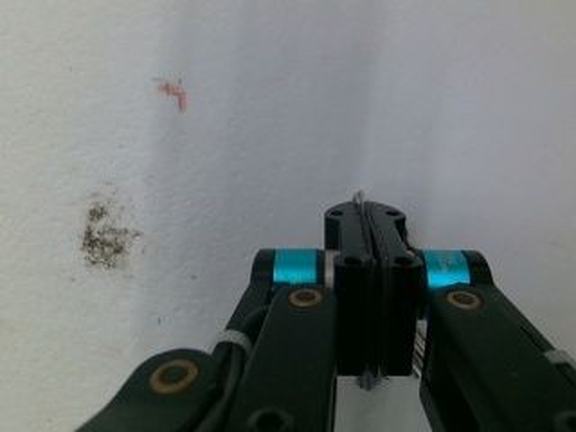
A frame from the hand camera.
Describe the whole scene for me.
A black robotic gripper with bright teal parts reaches in from the bottom of the view, its jaws close together. Behind it is a pale, lightly textured surface with a patch of dark specks on the left. A small orange-red mark or scrap is near the upper left.
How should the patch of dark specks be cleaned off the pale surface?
Wipe it gently with a soft cloth so the specks don't smear or scratch the surface.
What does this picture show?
It shows a black and teal gripper in front of a whitish surface that has dark specks and a small orange-red mark on it.
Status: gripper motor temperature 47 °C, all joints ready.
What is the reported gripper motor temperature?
The gripper motor temperature is reported as 47 °C.
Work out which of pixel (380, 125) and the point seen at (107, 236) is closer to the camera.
Pixel (380, 125).
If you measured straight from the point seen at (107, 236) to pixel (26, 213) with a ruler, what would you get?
0.030 m.
